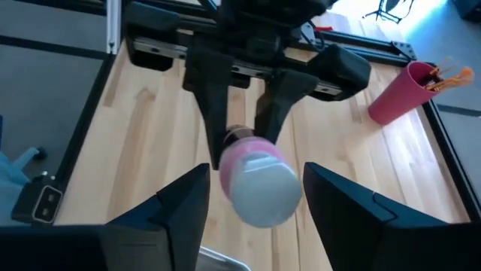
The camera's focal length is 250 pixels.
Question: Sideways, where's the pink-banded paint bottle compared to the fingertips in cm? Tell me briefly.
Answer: My estimate is 0.3 centimeters to the left.

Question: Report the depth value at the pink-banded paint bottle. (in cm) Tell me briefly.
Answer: 9.3 centimeters from the camera.

